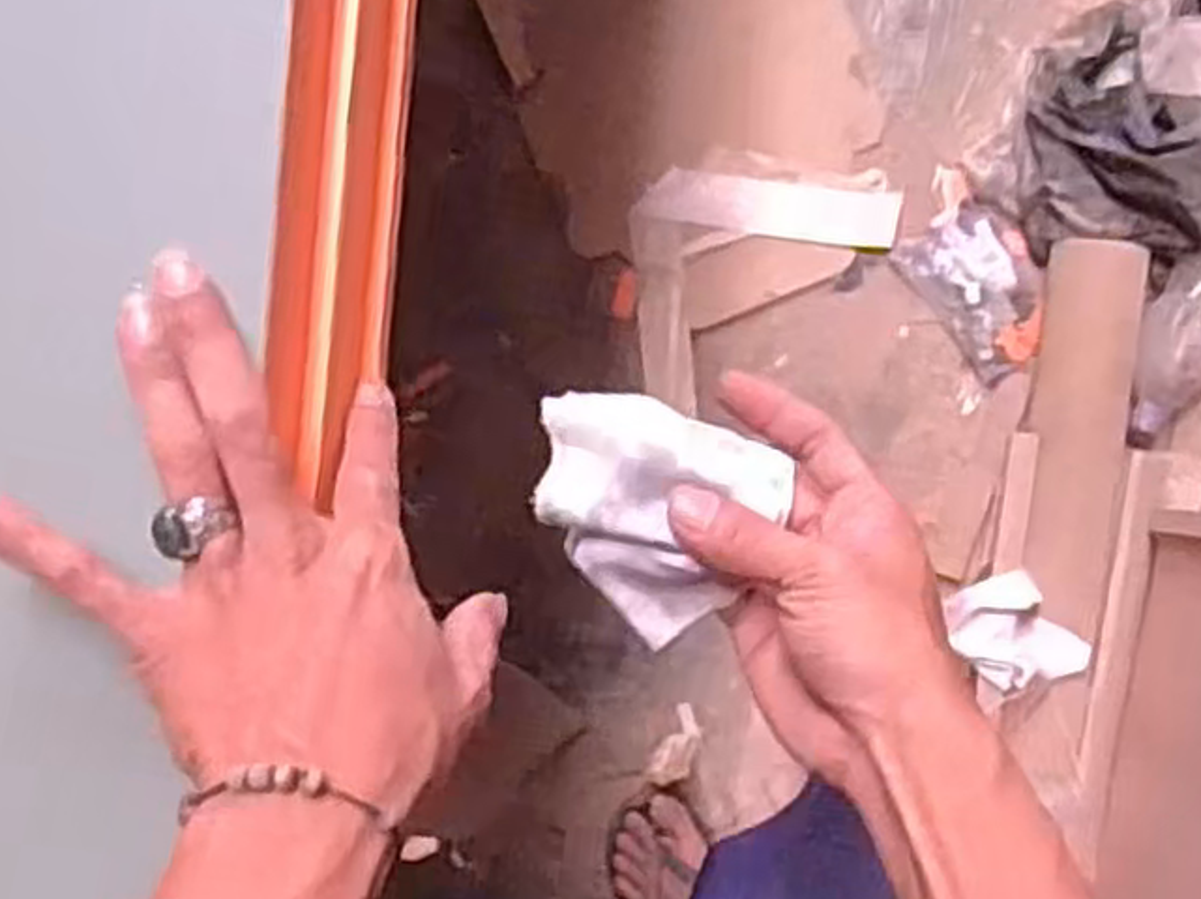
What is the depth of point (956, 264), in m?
1.266
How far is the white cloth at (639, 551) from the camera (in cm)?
48.3
